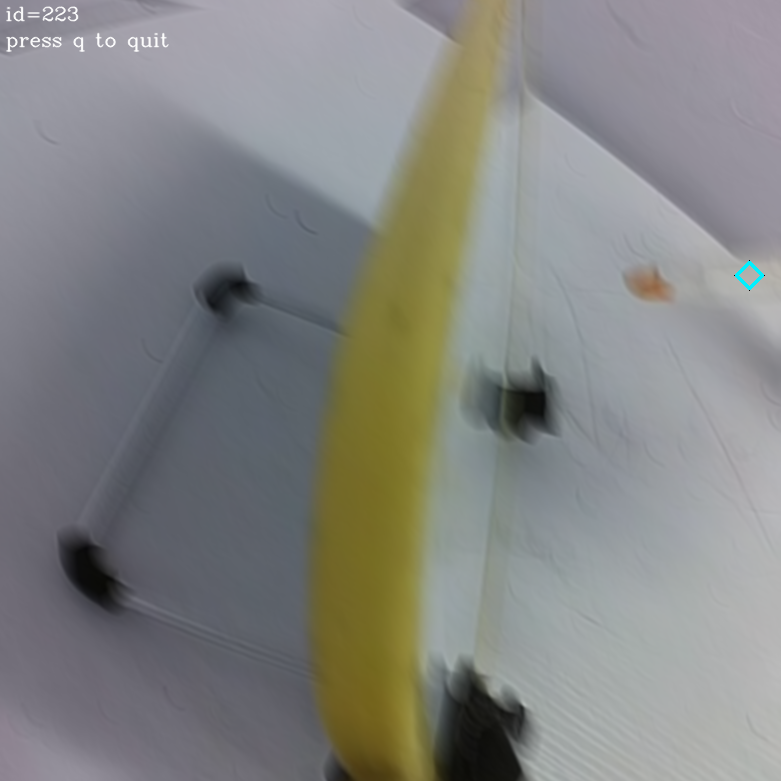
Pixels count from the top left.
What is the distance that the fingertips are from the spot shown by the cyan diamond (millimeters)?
98 mm

